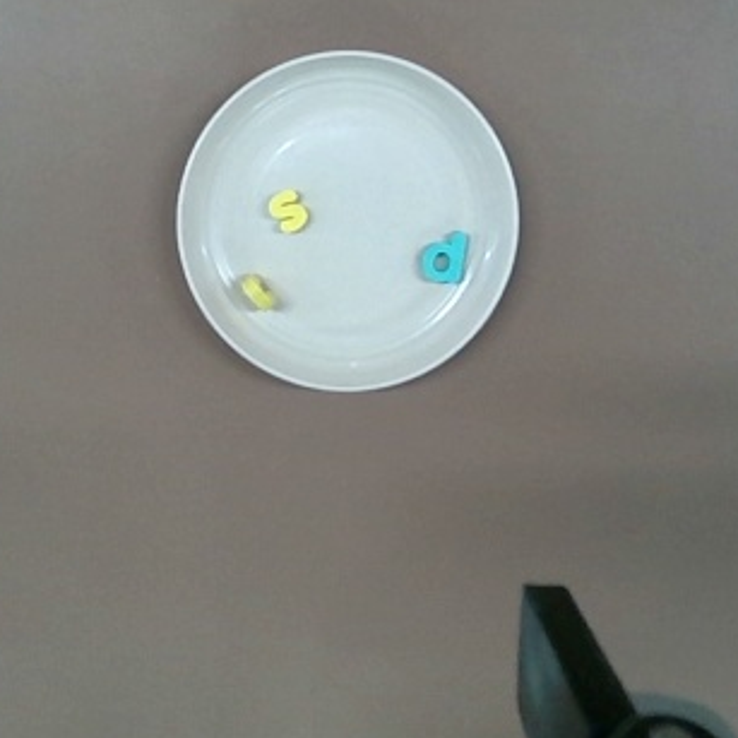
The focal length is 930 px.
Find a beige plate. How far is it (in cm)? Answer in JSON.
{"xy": [359, 145], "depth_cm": 55.4}
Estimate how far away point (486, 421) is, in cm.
57.7
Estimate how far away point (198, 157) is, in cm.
54.0
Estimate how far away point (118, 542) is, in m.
0.592
